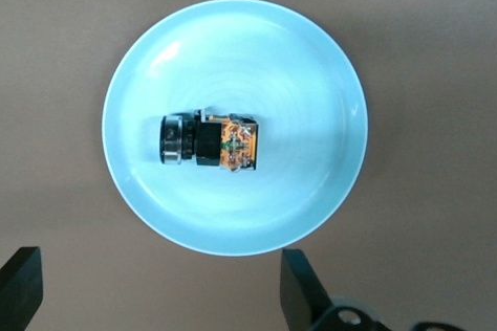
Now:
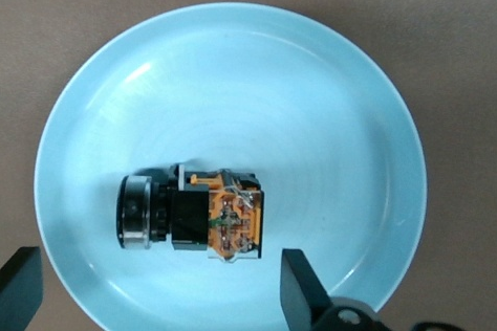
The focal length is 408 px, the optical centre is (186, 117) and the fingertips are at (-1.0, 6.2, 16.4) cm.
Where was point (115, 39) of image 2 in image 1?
[159, 23]
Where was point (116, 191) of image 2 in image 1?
[157, 127]
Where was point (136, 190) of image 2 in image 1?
[172, 124]
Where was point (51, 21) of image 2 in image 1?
[114, 9]
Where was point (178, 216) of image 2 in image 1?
[200, 139]
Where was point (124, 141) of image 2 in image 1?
[162, 93]
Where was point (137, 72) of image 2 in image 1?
[173, 45]
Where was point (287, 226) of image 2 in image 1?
[275, 155]
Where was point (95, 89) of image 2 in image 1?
[143, 57]
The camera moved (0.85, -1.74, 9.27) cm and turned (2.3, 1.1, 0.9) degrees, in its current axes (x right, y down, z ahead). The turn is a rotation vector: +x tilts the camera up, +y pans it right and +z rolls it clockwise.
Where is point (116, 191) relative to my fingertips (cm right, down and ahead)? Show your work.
In image 1: (157, 127)
Lens distortion: small
Corrected for the turn = (157, 127) rotated by (-2.3, -1.1, -0.9) degrees = (149, 144)
Shift in y = 144 - 191 = -47 px
Pixels from centre = 144 - 117 = 27 px
Depth = (focal length * move down - pixels from centre * move ahead) / shift = (408 * (-1.74) - 27 * 9.27) / (-47) = (-709.92 - 250.29) / (-47) = -960.21 / (-47) = 20.4 cm
Right of the camera = (x - centre x) * depth / focal length = (116 - 186) * 20.4 / 408 = -3.5 cm
Down from the camera = (y - centre y) * depth / focal length = (191 - 117) * 20.4 / 408 = 3.7 cm
Offset = (right, down, depth) - fingertips = (-3.5, 3.7, 20.4) - (-1.0, 6.2, 16.4) = (-2.5, -2.5, 4.0) cm
Would closing now pinch that exact spot? no
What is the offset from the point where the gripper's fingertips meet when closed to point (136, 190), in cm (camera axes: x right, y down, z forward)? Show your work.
In image 1: (172, 124)
Lens distortion: small
Corrected for the turn = (172, 124) rotated by (-2.3, -1.1, -0.9) degrees = (164, 141)
Shift in y = 141 - 190 = -49 px
Pixels from centre = 141 - 117 = 24 px
Depth = (focal length * move down - pixels from centre * move ahead) / shift = (408 * (-1.74) - 24 * 9.27) / (-49) = (-709.92 - 222.48) / (-49) = -932.4 / (-49) = 19.0 cm
Right of the camera = (x - centre x) * depth / focal length = (136 - 186) * 19.0 / 408 = -2.3 cm
Down from the camera = (y - centre y) * depth / focal length = (190 - 117) * 19.0 / 408 = 3.4 cm
Offset = (right, down, depth) - fingertips = (-2.3, 3.4, 19.0) - (-1.0, 6.2, 16.4) = (-1.3, -2.8, 2.6) cm
Would closing now pinch that exact spot? no
